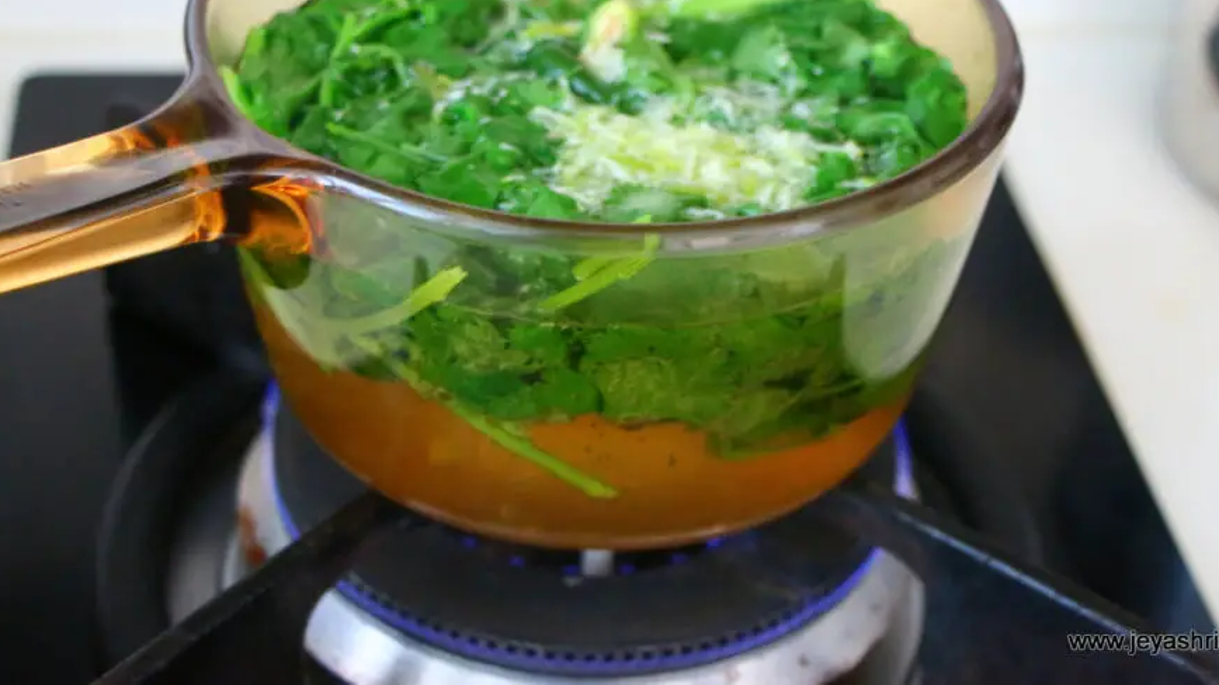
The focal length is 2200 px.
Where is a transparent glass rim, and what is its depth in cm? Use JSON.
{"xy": [669, 236], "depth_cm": 41.7}
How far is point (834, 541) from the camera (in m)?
0.51
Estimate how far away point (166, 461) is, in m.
0.54
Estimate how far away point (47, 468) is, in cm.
53.8
